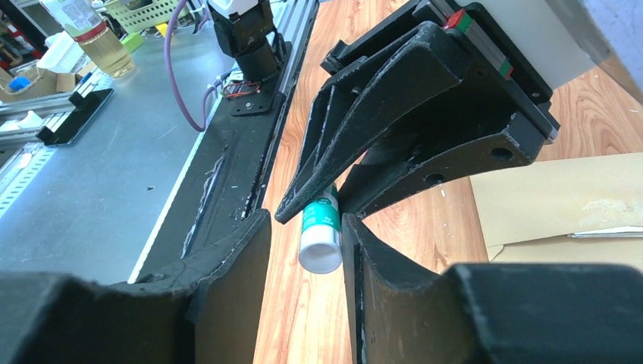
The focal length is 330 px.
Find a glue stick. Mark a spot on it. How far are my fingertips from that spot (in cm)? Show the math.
Where the fingertips would meet: at (305, 219), depth ≈ 14.9 cm
Glue stick: at (320, 250), depth ≈ 14.1 cm
Forward = object depth − fingertip depth = 14.1 − 14.9 = -0.8 cm
Right of the fingertips ≈ 0.7 cm
Down from the fingertips ≈ 1.3 cm
Straight-line distance = √(forward² + right² + down²) = √((-0.8)² + 0.7² + 1.3²) = 1.7 cm
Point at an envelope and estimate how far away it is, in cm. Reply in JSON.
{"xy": [550, 199], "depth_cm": 30.6}
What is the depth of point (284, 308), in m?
0.317
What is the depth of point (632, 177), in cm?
29.8
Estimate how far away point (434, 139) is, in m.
0.150
